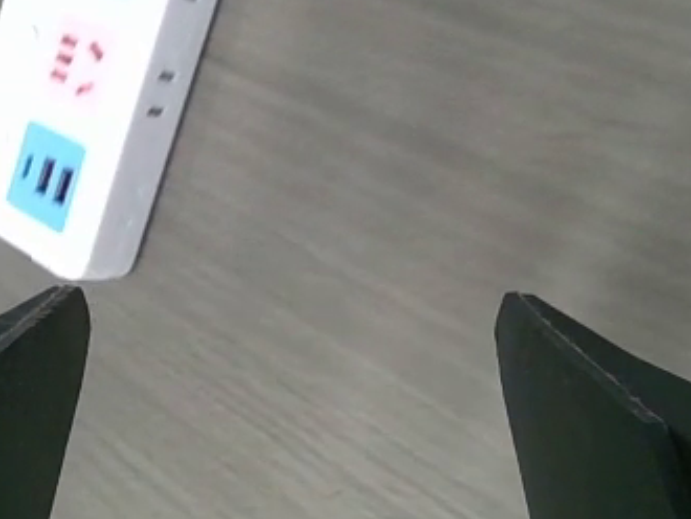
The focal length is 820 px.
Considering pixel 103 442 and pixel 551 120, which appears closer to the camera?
pixel 551 120

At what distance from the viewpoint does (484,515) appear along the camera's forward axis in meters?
0.245

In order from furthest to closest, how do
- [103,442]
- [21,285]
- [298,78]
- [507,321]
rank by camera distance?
[21,285] > [103,442] > [298,78] > [507,321]

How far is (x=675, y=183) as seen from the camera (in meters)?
0.217

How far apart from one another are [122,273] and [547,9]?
174 mm

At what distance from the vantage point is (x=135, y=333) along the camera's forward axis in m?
0.309

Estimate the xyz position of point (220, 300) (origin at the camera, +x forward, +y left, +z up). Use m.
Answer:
(0.289, 0.044, -0.014)

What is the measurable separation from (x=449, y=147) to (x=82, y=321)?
0.132m

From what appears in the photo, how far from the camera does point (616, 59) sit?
0.223 meters

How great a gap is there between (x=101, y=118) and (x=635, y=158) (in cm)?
17.1

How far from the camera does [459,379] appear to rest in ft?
0.813

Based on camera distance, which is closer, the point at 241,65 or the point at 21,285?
the point at 241,65

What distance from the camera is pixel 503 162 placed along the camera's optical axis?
239mm

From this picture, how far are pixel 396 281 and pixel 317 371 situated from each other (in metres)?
0.042

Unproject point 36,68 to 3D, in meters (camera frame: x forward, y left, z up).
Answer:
(0.289, 0.113, 0.070)

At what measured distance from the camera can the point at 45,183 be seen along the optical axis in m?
0.288

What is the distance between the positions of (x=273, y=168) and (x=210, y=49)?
0.052 meters

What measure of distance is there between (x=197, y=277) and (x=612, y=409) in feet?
0.698

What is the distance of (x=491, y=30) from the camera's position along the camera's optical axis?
0.239 metres

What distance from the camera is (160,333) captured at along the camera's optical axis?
30.3 cm

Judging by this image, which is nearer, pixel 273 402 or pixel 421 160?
pixel 421 160

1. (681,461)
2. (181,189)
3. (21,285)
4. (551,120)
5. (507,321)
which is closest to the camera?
(681,461)

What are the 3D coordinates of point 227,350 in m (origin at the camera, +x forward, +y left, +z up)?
(0.288, 0.042, -0.032)
